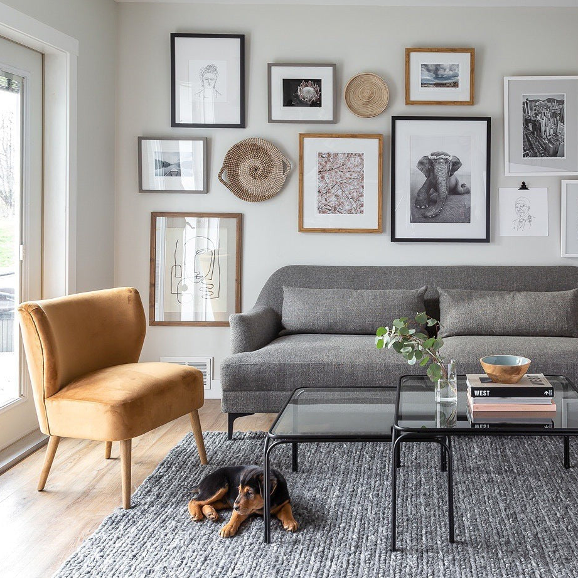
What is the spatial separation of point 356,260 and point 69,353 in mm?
2064

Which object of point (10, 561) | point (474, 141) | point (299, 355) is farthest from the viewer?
point (474, 141)

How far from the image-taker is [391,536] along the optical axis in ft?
6.93

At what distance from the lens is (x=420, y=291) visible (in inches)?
151

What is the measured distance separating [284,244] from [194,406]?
160 cm

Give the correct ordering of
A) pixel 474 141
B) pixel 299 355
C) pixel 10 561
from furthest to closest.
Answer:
pixel 474 141 → pixel 299 355 → pixel 10 561

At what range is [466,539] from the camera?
214 cm

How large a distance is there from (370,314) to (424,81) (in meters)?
1.51

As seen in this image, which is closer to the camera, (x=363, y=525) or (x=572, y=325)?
(x=363, y=525)

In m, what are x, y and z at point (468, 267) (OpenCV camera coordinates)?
(1.11, -0.13, 4.05)

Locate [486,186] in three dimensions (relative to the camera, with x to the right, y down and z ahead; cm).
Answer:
(122, -64, 409)

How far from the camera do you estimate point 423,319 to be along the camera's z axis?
2.44 meters

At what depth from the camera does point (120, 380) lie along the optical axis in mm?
2658

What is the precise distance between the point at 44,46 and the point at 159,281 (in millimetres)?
1512

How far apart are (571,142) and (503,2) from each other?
3.10ft

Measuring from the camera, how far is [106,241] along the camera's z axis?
13.4 ft

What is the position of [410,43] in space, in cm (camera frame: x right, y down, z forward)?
(76, -152, 411)

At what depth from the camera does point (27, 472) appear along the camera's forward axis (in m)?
2.87

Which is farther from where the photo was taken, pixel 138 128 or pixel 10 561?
pixel 138 128

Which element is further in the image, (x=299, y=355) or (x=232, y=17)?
(x=232, y=17)

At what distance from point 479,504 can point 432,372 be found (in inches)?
21.4

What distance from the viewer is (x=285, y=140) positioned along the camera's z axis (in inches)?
164

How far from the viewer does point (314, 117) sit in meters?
4.12
